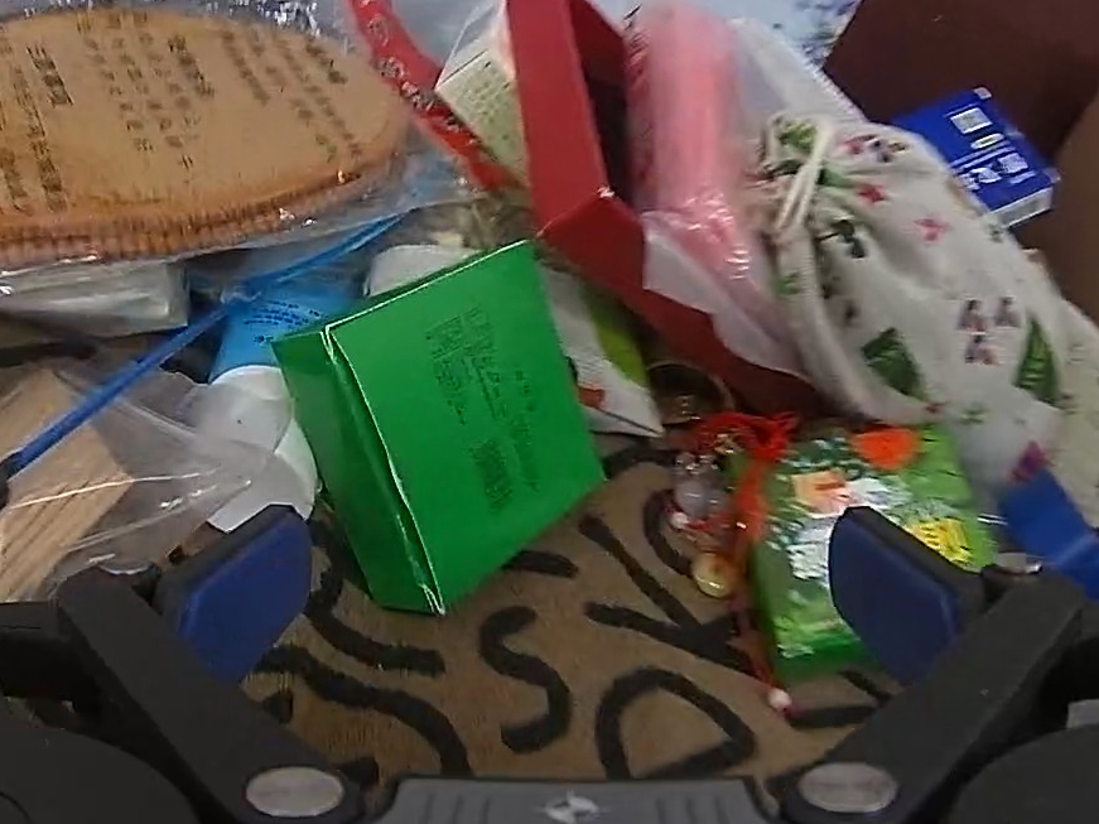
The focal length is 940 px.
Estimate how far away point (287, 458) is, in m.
0.18
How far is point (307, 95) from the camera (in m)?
0.23
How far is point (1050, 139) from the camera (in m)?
0.38
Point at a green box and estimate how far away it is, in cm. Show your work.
Location: (438, 406)
Endpoints: (397, 289), (505, 561)
Size in pixels = sqrt((505 - 397)**2 + (561 - 289)**2) = 293 px
Physical size ~ 6.1 cm
Depth = focal length * physical size / size in pixels = 940 * 6.1 / 293 = 19.6 cm
